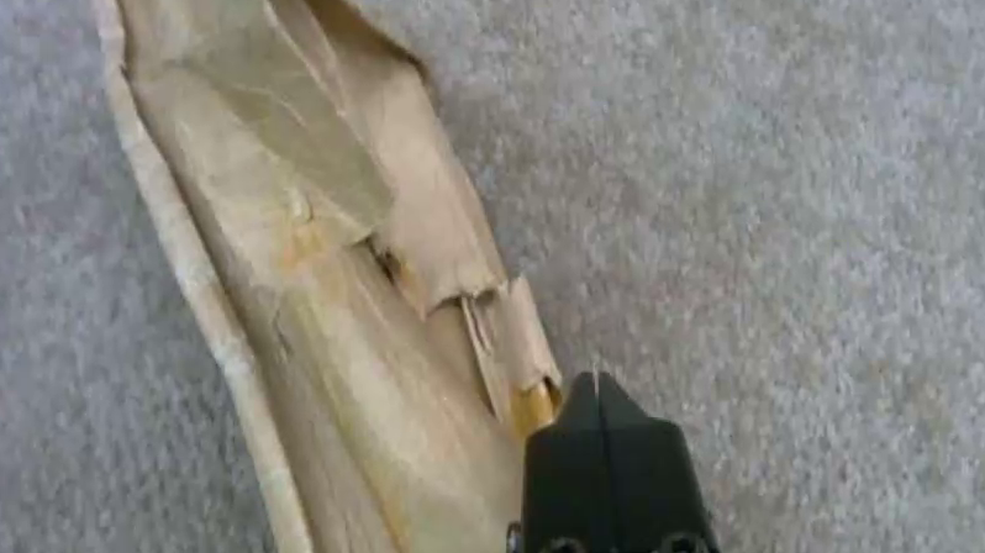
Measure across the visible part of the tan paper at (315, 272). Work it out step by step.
Real size ≈ 6.1 cm
Opposite edges: (195, 315), (482, 214)
Apparent size = √((482 - 195)² + (315 - 214)²) = 304 px
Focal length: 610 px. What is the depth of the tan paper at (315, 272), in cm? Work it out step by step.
Depth = focal length × real size / apparent size = 610 × 6.1 / 304 = 12.2 cm
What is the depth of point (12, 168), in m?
0.142
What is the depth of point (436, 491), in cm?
11.6
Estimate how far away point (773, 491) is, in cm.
15.0
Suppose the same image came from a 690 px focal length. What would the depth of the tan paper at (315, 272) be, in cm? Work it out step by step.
Depth = focal length × real size / apparent size = 690 × 6.1 / 304 = 13.8 cm
